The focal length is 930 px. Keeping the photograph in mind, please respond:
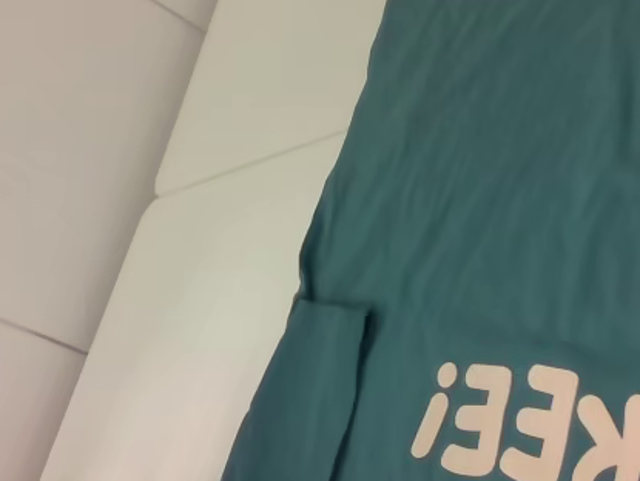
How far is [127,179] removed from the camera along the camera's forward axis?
3.371 feet

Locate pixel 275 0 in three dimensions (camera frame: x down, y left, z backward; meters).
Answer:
(-0.239, 0.045, -0.926)

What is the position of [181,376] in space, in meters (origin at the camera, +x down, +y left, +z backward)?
(0.110, 0.112, -0.753)

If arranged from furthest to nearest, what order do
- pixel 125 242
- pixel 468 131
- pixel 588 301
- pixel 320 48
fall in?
pixel 125 242 > pixel 320 48 > pixel 468 131 > pixel 588 301

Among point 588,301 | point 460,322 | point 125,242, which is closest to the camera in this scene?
point 588,301

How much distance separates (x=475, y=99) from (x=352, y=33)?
20.9 cm

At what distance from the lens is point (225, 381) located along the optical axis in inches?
27.12

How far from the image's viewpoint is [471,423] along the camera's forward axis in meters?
0.466

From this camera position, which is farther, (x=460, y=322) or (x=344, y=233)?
(x=344, y=233)

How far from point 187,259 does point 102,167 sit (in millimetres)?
229

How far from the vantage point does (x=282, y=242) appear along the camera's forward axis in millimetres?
706

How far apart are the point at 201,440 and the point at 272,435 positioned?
107 millimetres

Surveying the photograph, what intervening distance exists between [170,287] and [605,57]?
1.539ft

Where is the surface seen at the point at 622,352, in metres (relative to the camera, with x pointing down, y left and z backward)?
(0.048, -0.130, -0.412)

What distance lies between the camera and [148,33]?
104.7 centimetres

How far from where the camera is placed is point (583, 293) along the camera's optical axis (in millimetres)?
443

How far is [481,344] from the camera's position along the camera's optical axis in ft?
1.582

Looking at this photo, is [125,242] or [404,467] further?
[125,242]

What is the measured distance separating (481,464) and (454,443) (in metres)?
0.023

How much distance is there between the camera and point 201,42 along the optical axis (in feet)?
3.557

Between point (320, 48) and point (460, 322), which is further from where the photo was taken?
point (320, 48)

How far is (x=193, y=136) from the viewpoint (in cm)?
95.4

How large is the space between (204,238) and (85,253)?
22.7 centimetres
